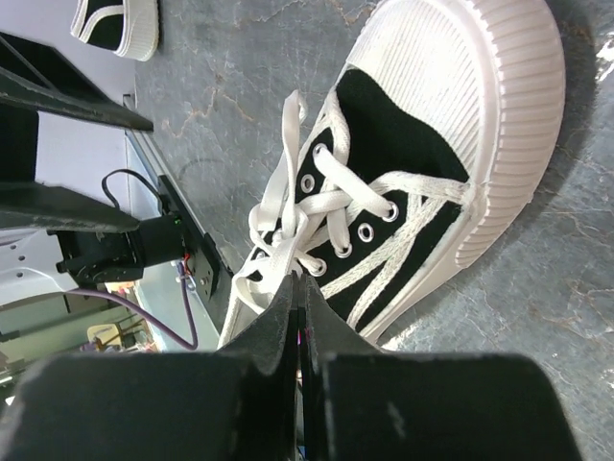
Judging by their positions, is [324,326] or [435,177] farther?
[435,177]

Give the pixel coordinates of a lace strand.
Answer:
(251, 280)

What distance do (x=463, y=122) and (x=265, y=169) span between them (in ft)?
0.687

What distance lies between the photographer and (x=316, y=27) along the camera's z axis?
0.748 feet

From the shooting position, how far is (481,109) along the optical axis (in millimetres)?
122

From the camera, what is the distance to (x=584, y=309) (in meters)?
0.144

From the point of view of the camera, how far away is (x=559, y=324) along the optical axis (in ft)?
0.500

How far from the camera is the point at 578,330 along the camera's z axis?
0.483ft

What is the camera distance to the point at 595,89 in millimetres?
126

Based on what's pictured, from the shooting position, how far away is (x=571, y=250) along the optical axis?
0.143 m

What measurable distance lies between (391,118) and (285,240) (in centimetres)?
6.7

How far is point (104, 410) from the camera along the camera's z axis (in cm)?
3.1

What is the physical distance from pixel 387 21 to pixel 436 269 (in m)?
0.100

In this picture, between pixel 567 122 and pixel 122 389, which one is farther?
pixel 567 122

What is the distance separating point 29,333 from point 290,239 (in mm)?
5467

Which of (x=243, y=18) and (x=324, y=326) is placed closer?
(x=324, y=326)

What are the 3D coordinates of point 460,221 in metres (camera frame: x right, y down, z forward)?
(0.058, -0.004, 0.140)

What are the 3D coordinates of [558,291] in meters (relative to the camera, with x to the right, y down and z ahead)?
(0.102, 0.024, 0.150)
